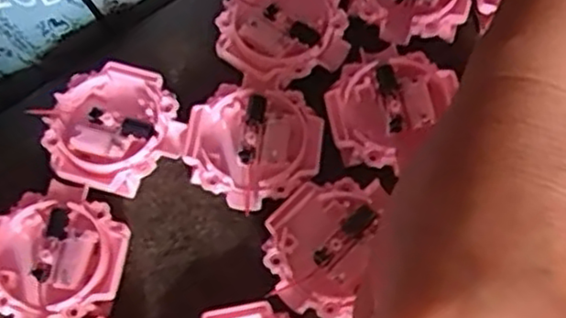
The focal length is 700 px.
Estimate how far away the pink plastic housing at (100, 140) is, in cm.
27.9
